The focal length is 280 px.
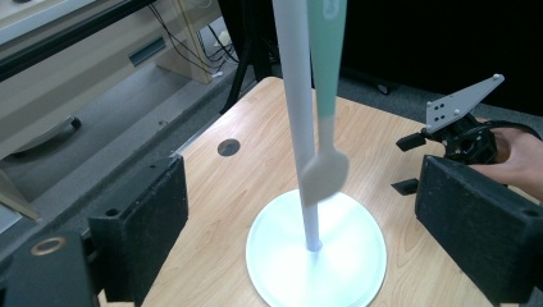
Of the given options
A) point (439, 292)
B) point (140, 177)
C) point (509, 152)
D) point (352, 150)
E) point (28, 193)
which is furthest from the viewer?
point (28, 193)

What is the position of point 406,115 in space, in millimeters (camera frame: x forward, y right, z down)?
(1427, 695, -196)

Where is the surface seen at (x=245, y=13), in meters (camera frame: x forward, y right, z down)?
(1.302, -0.125, -0.661)

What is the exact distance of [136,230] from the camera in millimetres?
66

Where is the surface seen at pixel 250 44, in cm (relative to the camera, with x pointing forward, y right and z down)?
(141.9, -10.9, -56.1)

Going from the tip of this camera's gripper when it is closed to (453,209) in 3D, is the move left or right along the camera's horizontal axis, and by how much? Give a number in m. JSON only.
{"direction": "right", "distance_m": 0.043}

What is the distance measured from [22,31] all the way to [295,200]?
47.70 inches

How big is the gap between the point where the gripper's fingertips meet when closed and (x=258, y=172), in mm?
424

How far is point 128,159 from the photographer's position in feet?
4.769

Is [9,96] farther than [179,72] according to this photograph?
No

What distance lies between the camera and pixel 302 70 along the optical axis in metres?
0.175

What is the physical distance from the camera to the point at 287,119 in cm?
61.3

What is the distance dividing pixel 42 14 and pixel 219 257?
3.936ft

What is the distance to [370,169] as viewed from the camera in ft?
1.636

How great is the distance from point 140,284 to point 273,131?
0.537m

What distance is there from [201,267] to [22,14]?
1.208 meters

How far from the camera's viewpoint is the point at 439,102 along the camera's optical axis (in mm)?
342

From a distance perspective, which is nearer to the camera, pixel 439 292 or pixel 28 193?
pixel 439 292

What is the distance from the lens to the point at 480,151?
0.326m

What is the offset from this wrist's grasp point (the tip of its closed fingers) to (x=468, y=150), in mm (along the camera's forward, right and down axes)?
(221, 228, -12)

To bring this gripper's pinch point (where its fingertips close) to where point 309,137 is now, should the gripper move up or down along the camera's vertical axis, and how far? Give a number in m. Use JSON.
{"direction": "up", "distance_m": 0.021}

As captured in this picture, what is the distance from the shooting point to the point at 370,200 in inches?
18.19

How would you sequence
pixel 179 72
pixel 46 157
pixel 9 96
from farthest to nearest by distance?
pixel 179 72
pixel 46 157
pixel 9 96

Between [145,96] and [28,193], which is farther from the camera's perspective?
[145,96]

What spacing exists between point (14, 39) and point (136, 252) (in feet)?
4.516

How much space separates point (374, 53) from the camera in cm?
137.8

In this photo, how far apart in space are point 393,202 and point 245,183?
0.852 feet
